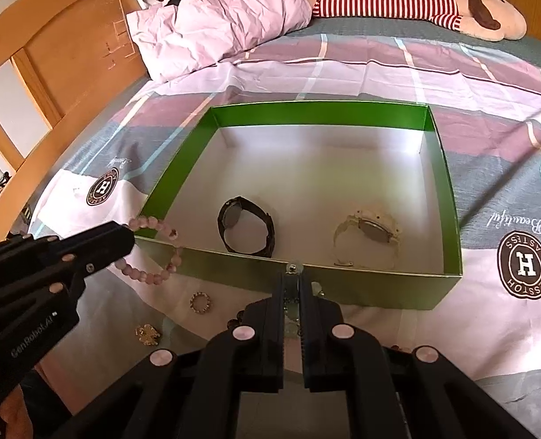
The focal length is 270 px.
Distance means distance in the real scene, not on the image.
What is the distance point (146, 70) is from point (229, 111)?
61.1 centimetres

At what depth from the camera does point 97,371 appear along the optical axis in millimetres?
225

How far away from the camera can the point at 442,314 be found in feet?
0.631

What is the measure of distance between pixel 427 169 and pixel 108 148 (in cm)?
58.9

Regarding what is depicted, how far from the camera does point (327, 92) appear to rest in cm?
43.5

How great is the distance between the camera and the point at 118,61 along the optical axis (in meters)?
0.604

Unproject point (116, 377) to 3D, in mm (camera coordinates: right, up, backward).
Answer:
(-167, -167, -219)

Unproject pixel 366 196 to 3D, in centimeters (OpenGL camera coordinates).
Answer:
(10.4, 2.5, -28.4)

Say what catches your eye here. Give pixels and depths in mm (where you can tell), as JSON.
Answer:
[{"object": "small beaded ring", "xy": [200, 303]}, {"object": "gold charm", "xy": [148, 334], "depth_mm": 236}]

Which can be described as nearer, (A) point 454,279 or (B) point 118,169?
(A) point 454,279

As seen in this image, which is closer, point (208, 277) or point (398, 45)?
point (208, 277)

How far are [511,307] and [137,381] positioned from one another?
284 millimetres

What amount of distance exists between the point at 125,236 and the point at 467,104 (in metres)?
0.507

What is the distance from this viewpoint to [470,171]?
26.9 cm

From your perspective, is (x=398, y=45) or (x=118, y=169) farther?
(x=398, y=45)

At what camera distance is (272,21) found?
0.636 metres

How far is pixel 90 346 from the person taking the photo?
0.808 ft

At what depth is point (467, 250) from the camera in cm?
21.8
